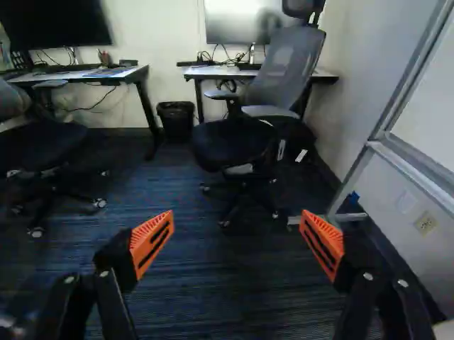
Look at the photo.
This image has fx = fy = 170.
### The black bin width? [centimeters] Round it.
34 cm.

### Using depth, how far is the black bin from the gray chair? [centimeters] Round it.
130 cm.

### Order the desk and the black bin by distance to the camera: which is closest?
The desk.

